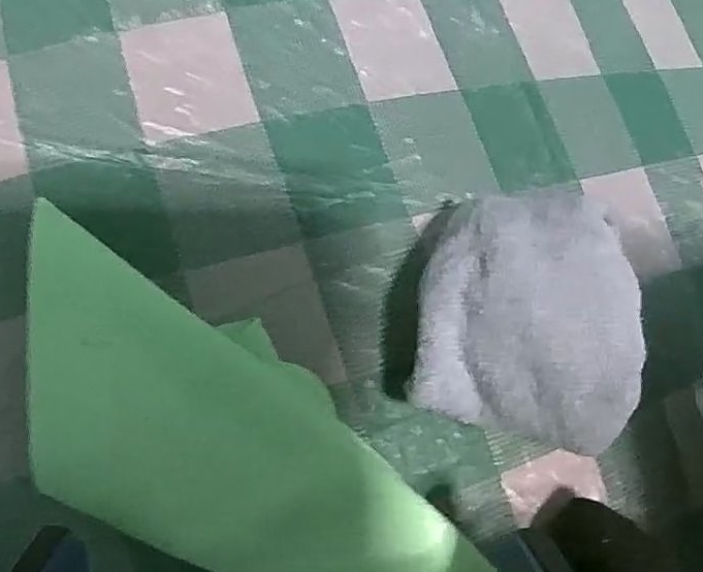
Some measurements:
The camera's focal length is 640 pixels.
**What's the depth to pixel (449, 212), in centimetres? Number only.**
17

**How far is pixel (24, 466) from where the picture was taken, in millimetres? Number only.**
119

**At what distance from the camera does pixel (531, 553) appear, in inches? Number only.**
4

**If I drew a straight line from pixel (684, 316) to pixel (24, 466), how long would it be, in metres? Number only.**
0.19

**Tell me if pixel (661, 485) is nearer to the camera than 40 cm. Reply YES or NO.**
YES

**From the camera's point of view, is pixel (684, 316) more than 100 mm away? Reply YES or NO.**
YES

